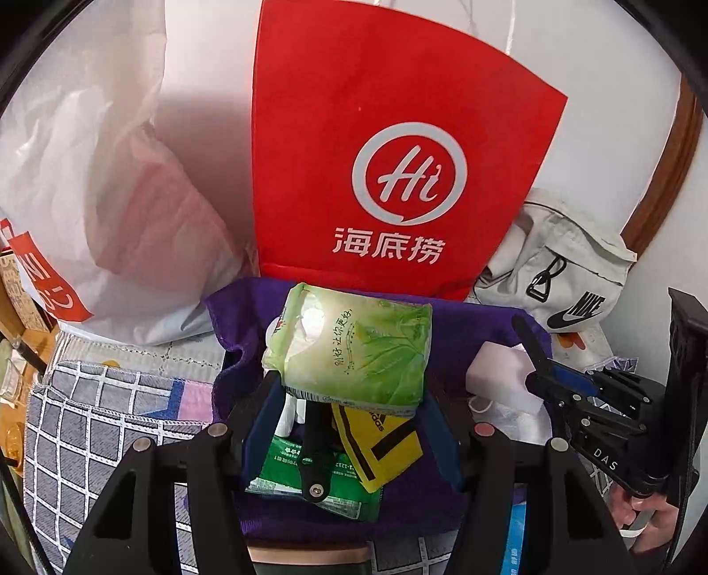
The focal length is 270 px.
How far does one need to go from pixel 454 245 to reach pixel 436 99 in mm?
130

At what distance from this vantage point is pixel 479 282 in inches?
13.21

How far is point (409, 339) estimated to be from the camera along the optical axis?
0.115 m

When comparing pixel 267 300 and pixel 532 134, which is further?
pixel 267 300

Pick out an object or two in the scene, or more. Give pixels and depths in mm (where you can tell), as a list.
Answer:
- light green tissue pack (359, 350): 114 mm
- grey checked mat (89, 420)
- white plastic bag (111, 199)
- red paper bag (381, 146): 156 mm
- dark green packet (283, 469): 165 mm
- purple cloth (248, 310): 229 mm

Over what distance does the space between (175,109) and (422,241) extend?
0.290 meters

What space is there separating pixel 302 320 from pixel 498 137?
184 millimetres

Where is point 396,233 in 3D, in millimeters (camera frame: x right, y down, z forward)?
(38, -60, 215)

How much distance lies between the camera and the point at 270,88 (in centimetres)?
12.0

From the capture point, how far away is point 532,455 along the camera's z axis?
0.064 m

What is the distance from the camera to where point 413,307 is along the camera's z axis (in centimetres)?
12.5

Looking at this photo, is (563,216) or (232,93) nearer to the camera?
(232,93)

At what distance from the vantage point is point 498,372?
0.717 ft

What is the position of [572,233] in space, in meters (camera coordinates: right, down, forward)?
(0.260, -0.086, 0.228)

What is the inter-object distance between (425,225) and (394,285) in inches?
2.82

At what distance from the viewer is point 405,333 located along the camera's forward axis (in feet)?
0.384

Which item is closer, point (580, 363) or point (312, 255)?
point (312, 255)

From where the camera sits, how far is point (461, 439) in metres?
0.072
